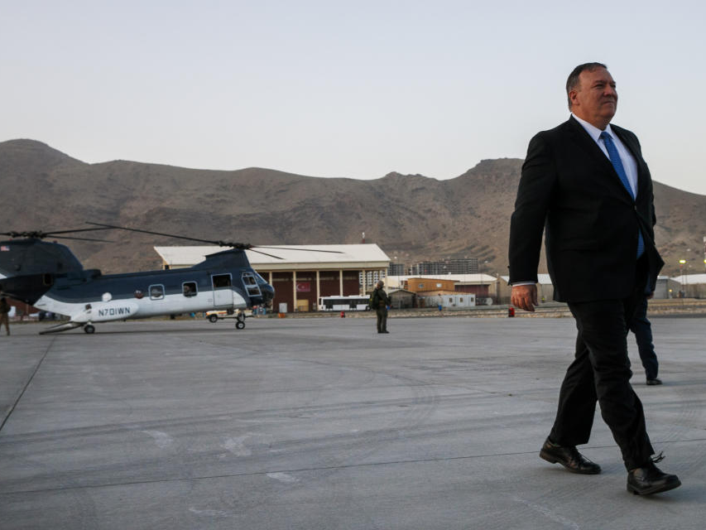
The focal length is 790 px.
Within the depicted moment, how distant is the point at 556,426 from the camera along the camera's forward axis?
173 inches

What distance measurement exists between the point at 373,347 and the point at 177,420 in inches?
408

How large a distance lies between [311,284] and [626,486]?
75928mm

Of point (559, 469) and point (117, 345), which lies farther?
point (117, 345)

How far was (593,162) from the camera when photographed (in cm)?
414

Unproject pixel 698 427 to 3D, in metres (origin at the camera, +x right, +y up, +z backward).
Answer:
(2.47, -1.16, -5.62)

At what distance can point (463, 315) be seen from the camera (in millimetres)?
52982

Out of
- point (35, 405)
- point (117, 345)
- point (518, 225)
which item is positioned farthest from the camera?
point (117, 345)

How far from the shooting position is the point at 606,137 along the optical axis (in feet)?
14.0

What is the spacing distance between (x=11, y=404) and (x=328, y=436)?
4.04 m

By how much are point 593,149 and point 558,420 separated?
1.50 meters

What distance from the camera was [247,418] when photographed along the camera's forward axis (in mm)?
6662

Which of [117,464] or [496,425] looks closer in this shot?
[117,464]

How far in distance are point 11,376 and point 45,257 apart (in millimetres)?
18746

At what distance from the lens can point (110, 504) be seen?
3858 millimetres

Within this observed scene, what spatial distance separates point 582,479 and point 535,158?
173 centimetres

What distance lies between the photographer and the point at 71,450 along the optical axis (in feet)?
17.7

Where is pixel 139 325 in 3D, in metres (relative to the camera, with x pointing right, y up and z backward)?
(-11.81, -3.32, -43.77)

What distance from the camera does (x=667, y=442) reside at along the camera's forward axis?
5084 millimetres

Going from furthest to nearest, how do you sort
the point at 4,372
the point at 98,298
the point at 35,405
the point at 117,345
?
the point at 98,298 → the point at 117,345 → the point at 4,372 → the point at 35,405

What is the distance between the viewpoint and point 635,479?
3774 mm

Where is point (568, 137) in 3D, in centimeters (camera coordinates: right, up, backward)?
(115, 68, -423)

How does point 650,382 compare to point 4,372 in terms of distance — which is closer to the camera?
point 650,382
